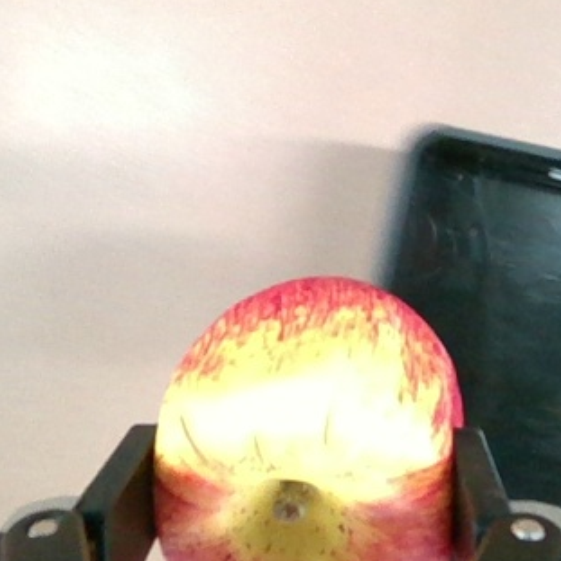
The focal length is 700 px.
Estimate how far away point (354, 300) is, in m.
0.158
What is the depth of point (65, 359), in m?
0.387
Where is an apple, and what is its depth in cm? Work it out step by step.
Position in the image: (312, 412)
Edge pixels: (156, 459), (451, 459)
Apparent size = 451 − 156 = 295 px
Physical size ≈ 5.8 cm
Depth = focal length × physical size / apparent size = 700 × 5.8 / 295 = 13.8 cm
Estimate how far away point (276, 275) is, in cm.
37.2
